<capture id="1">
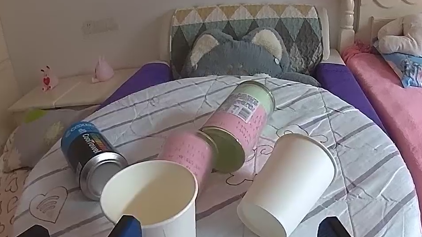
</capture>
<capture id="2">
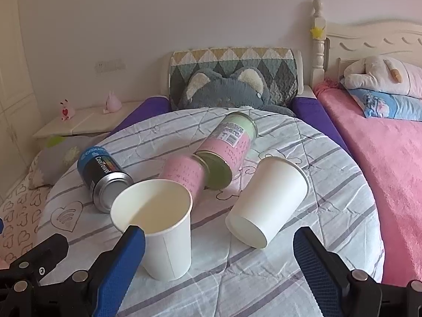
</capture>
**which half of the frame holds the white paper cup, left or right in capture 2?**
right

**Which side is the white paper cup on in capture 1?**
right

